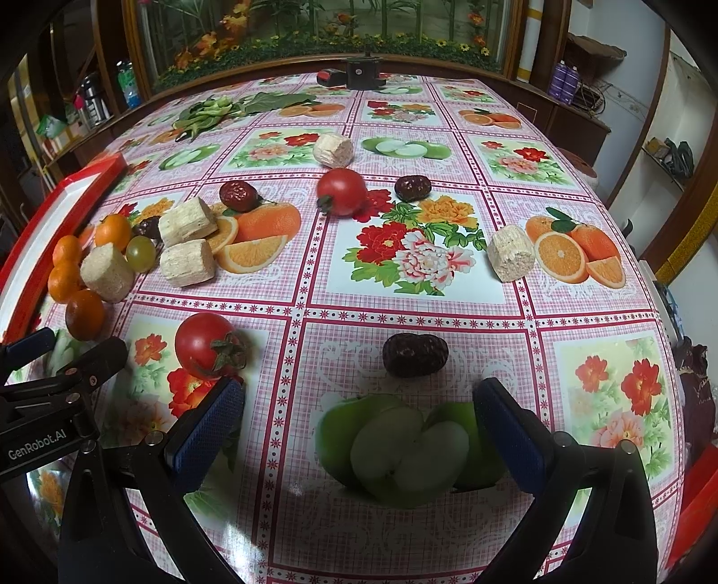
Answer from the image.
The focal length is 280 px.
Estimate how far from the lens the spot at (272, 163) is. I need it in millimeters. 215 millimeters
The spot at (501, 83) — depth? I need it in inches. 32.3 inches
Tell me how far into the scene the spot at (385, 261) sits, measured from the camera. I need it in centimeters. 15.2 centimeters
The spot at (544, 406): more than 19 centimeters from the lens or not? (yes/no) no
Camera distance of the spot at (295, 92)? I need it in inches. 14.7 inches
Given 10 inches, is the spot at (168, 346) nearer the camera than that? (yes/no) yes
